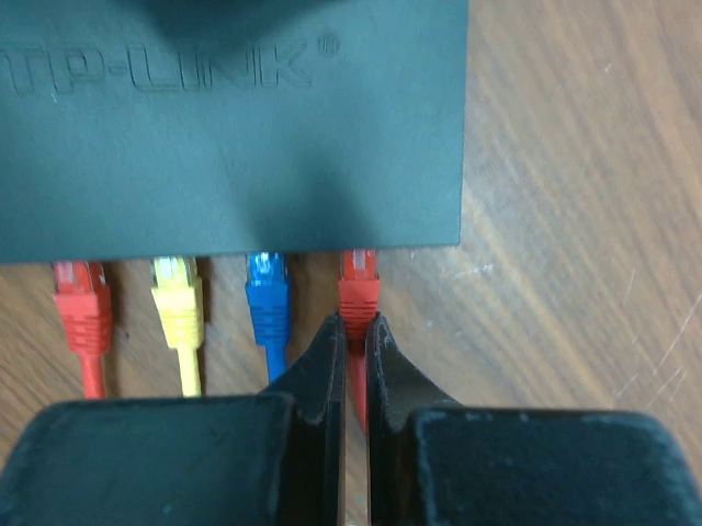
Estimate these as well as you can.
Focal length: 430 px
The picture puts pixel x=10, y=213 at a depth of 4.4 inches.
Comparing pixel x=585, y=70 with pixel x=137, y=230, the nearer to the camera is pixel x=137, y=230.
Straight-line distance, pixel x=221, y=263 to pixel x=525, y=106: 4.5 inches.
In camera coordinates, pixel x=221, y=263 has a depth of 5.8 inches.
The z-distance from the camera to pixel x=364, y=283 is 5.3 inches.
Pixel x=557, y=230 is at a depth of 6.0 inches.
